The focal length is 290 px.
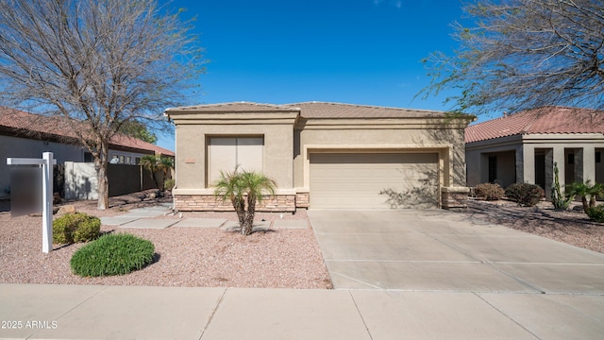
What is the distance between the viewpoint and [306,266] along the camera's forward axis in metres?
5.49

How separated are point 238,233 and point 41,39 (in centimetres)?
958

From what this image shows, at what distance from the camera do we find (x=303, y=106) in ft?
50.0

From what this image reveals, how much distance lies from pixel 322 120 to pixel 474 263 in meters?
8.12

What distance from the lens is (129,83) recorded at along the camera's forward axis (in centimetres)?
1082

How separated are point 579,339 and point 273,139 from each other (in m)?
9.71

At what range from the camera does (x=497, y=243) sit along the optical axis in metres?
7.39

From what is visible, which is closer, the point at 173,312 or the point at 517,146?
the point at 173,312

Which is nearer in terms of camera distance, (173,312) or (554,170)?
(173,312)

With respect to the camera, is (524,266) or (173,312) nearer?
(173,312)

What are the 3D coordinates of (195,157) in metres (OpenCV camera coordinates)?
(-4.18, -0.50, 11.47)

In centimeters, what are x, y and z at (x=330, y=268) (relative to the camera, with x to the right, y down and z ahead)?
(54, 183, 542)

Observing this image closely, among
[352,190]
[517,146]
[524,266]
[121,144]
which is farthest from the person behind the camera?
[121,144]

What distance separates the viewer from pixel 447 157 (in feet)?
41.0

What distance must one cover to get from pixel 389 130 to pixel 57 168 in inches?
686

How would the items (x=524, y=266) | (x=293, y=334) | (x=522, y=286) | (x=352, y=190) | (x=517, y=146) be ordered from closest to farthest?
(x=293, y=334), (x=522, y=286), (x=524, y=266), (x=352, y=190), (x=517, y=146)

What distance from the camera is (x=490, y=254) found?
21.1 feet

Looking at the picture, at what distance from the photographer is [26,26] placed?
969 centimetres

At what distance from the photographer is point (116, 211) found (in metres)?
11.6

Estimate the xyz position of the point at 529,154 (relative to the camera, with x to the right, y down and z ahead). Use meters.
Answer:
(11.83, -0.81, 15.12)

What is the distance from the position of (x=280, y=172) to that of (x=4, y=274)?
7896 millimetres

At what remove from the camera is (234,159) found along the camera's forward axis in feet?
38.9

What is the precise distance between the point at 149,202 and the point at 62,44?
25.2 feet
